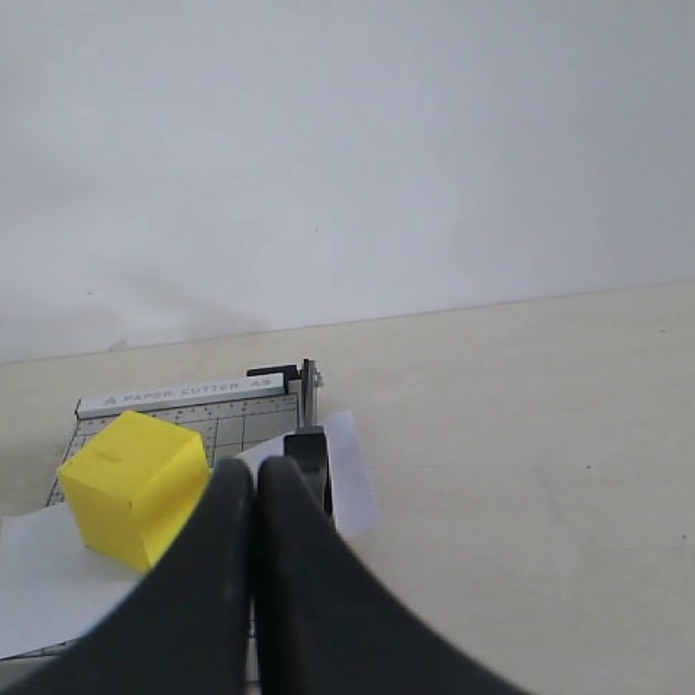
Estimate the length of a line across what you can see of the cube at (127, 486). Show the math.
Real size ≈ 8.9 cm
Opposite edges: (88, 546), (170, 423)
Size in pixels = √((170 - 88)² + (546 - 423)²) = 148 px
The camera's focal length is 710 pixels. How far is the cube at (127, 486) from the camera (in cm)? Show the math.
Distance from the camera = focal length · real size / size in pixels = 710 · 8.9 / 148 = 42.7 cm
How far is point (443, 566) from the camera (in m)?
0.429
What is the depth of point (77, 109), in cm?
59.5
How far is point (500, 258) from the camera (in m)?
0.639
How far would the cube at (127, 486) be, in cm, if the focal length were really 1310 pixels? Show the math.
Distance from the camera = focal length · real size / size in pixels = 1310 · 8.9 / 148 = 78.8 cm
